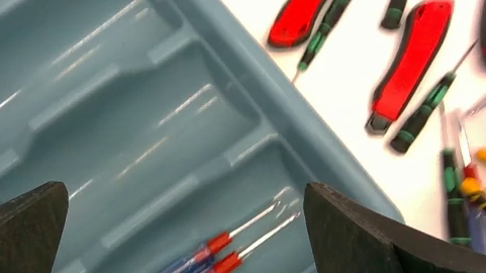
1. If the teal-blue four-compartment plastic tray @ (26, 31) were slid straight up to the top edge of the photo, would it still be in the right half?
A: yes
B: no
B: no
2. If this photo were rotated a quarter turn clockwise, which part would the teal-blue four-compartment plastic tray @ (26, 31) end up in, bottom or top?
A: bottom
B: top
B: top
